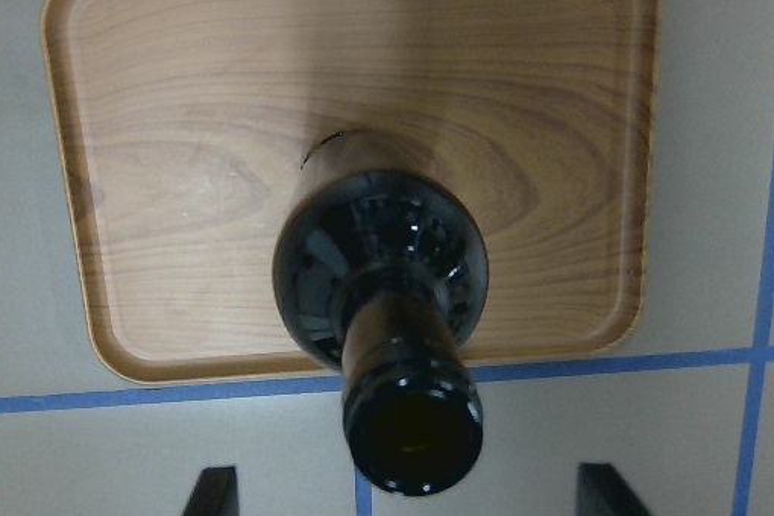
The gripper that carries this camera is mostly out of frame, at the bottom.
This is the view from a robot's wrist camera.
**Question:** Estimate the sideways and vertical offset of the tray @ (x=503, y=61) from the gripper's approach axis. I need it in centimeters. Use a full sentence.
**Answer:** To line the gripper up with the tray @ (x=503, y=61) in its own frame, it should move 6.7 centimeters to the right and 12.9 centimeters up.

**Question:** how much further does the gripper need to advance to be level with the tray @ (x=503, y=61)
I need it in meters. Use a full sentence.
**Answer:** The remaining forward travel before the fingers are even with the tray @ (x=503, y=61) is 0.219 meters.

